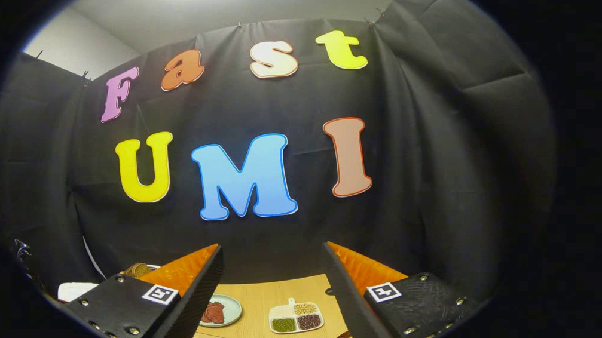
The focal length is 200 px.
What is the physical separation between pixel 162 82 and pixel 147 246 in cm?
80.6

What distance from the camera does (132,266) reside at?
35.4cm

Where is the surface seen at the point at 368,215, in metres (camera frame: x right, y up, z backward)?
(0.262, -0.200, -0.678)

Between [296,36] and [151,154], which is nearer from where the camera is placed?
[151,154]

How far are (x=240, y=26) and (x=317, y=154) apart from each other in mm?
807

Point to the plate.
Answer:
(229, 310)

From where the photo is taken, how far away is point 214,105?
0.605 metres

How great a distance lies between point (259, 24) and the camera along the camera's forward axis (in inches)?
26.12

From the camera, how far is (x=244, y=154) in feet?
1.996

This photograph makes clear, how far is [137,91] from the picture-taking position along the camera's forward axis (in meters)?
0.551

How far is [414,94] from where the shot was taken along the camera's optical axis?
0.622 meters

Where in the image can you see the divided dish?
(296, 317)

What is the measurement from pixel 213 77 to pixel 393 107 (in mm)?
721

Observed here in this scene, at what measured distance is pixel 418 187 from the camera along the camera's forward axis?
612 mm

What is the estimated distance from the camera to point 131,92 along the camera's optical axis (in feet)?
1.787

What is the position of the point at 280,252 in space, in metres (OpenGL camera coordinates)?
(-0.062, -0.342, -0.624)

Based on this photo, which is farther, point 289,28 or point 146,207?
point 289,28

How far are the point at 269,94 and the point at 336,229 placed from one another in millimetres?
605
